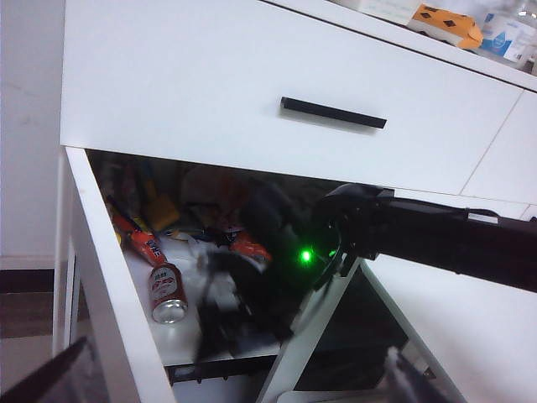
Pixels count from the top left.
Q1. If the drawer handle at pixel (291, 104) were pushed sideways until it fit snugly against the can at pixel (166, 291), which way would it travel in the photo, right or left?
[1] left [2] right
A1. [1] left

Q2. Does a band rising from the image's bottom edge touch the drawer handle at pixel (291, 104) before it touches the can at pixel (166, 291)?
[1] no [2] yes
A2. [1] no

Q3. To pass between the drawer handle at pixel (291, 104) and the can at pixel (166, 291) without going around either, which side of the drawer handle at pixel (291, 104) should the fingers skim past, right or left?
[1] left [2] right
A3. [1] left

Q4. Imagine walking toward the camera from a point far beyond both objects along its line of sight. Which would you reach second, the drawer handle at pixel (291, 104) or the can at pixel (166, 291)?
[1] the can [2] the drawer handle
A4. [2] the drawer handle

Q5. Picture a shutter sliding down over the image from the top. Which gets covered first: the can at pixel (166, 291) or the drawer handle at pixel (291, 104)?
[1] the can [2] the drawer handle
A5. [2] the drawer handle

